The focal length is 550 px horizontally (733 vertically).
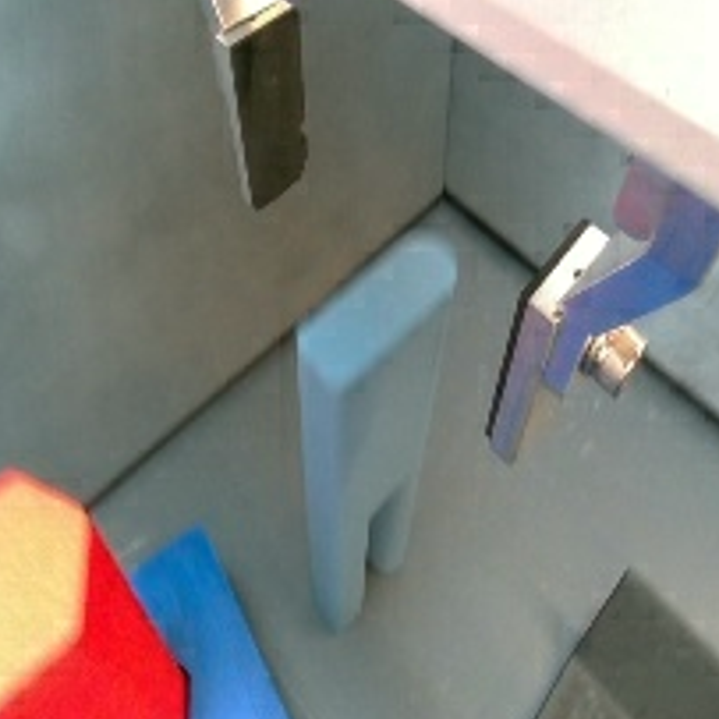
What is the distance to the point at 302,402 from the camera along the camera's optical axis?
16.4 cm

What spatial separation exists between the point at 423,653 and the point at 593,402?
15.8 cm

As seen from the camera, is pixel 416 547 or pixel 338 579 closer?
pixel 338 579

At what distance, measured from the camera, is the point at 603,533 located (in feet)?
0.957

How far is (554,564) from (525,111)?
0.749ft

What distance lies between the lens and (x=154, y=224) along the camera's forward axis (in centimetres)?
29.7

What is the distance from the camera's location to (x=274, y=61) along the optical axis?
0.396 feet

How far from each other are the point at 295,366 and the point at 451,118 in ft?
0.605

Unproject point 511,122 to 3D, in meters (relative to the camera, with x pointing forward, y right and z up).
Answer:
(0.384, 0.104, 0.122)

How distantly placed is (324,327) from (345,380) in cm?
1.5

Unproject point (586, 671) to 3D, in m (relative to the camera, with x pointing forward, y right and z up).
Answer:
(0.250, 0.105, -0.108)

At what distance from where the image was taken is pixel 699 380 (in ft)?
1.056

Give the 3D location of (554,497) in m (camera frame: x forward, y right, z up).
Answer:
(0.301, 0.107, -0.057)

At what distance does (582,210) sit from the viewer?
359 mm

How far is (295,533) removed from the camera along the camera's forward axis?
0.940 ft

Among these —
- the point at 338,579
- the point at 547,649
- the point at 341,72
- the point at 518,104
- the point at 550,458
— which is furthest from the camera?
the point at 518,104

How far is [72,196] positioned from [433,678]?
249 mm

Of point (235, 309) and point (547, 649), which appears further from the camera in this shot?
point (235, 309)

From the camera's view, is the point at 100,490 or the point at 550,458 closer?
the point at 100,490

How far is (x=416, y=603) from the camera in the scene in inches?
10.63

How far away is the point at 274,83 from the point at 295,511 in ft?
0.657

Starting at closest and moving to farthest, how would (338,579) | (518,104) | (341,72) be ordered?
(338,579) → (341,72) → (518,104)

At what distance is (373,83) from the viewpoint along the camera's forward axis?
0.370 metres
